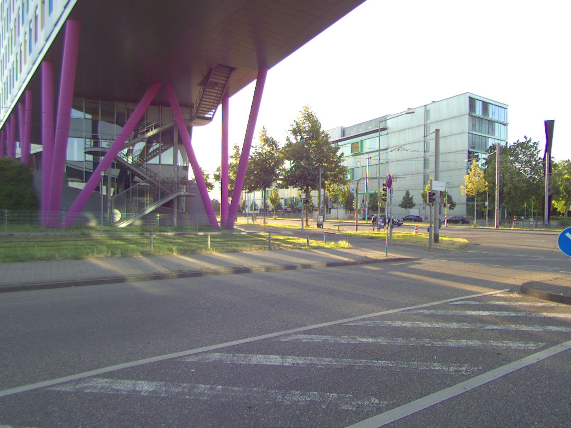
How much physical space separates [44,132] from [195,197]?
15.4 metres

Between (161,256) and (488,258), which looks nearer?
(161,256)

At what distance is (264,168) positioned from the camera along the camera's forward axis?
51.2 m

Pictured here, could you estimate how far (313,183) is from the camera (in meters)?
38.2

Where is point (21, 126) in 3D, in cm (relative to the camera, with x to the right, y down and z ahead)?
(-2602, -832, 3484)

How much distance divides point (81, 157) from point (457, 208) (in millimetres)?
69713

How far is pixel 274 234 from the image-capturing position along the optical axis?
23.1 m

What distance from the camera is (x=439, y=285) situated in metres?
7.93

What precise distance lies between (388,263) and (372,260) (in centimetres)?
97

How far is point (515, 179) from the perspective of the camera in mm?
59480

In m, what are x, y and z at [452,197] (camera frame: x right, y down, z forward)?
(36.06, -3.51, 75.84)

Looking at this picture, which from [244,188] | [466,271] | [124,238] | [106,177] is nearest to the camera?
[466,271]

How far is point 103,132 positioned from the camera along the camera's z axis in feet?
92.9

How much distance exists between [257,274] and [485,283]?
5509 millimetres

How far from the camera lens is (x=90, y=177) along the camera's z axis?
2719 cm

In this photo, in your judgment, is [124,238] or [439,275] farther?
[124,238]

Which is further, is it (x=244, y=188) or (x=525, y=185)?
(x=525, y=185)

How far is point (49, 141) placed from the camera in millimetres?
25932

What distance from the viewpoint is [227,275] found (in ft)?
29.7

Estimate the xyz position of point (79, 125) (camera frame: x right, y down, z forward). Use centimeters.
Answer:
(-1922, -800, 3294)

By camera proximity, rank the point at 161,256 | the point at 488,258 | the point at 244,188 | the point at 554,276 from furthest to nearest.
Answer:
the point at 244,188
the point at 488,258
the point at 161,256
the point at 554,276

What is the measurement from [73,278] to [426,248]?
15093mm

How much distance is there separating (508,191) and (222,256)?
202 ft
